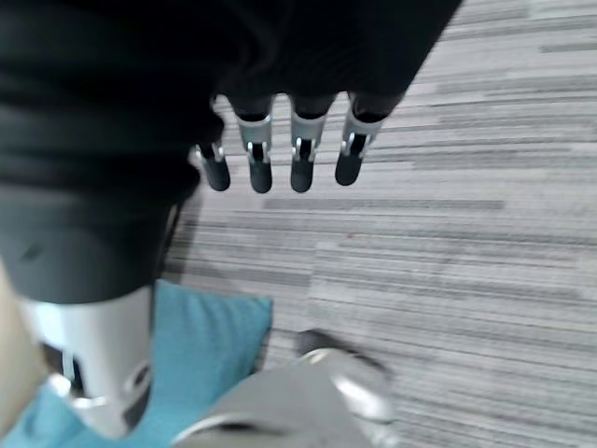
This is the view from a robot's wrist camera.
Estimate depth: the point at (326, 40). Somewhere near 6.4 centimetres.
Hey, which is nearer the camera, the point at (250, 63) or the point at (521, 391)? The point at (250, 63) is in front.
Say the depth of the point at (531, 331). It's 46.2 centimetres away.
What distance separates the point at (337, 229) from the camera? I'd say 61.9 centimetres.
